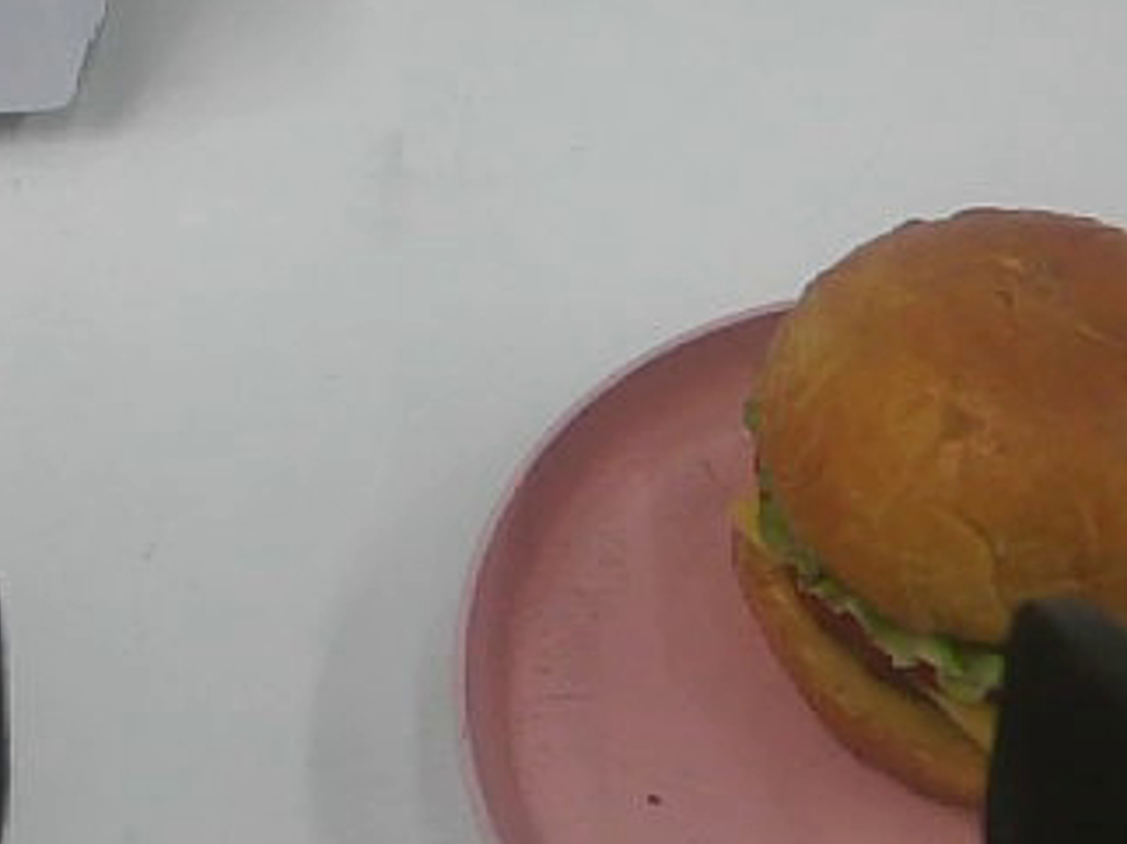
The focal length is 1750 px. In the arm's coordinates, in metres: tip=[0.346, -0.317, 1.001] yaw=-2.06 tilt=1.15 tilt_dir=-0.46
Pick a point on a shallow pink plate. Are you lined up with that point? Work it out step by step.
Shallow pink plate: at (624, 702)
Spot straight below the gripper: below the picture
Offset right in the picture ≈ 0.015 m
Offset up in the picture ≈ 0.143 m
Picture right, in the arm's axes = (cos(yaw), sin(yaw)) = (cos(-2.06), sin(-2.06)) = (-0.470, -0.883)
Picture up, in the arm's axes = (-sin(yaw), cos(yaw)) = (0.883, -0.470)
Move = offset right * picture right + offset up * picture up = 0.015 * (-0.470, -0.883) + 0.143 * (0.883, -0.470) = (0.119, -0.080) m
New position = tip + move = (0.346, -0.317) + (0.119, -0.080) = (0.465, -0.397) m
Length of the move = sqrt(0.119^2 + (-0.080)^2) = 0.143 m
Lined up (within 0.02 m)? 0.143 >= 0.02, so no
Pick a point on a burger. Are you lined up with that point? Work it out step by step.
Burger: at (1002, 411)
Spot straight below the gripper: below the picture
Offset right in the picture ≈ 0.085 m
Offset up in the picture ≈ 0.144 m
Picture right, in the arm's axes = (cos(yaw), sin(yaw)) = (cos(-2.06), sin(-2.06)) = (-0.470, -0.883)
Picture up, in the arm's axes = (-sin(yaw), cos(yaw)) = (0.883, -0.470)
Move = offset right * picture right + offset up * picture up = 0.085 * (-0.470, -0.883) + 0.144 * (0.883, -0.470) = (0.087, -0.143) m
New position = tip + move = (0.346, -0.317) + (0.087, -0.143) = (0.433, -0.460) m
Length of the move = sqrt(0.087^2 + (-0.143)^2) = 0.167 m
Lined up (within 0.02 m)? 0.167 >= 0.02, so no
